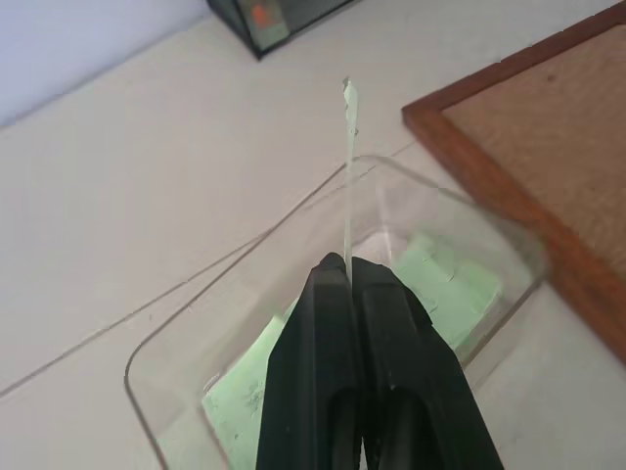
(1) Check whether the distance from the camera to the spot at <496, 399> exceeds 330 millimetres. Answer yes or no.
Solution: no
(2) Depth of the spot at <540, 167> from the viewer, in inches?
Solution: Depth: 8.1 inches.
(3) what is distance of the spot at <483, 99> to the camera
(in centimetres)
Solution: It's roughly 24.8 centimetres from the lens.
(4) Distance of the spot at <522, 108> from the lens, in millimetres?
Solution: Maybe 233 millimetres.
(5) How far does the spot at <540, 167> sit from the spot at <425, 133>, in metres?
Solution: 0.070 metres or so.
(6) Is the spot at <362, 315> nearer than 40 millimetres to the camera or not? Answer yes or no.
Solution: no
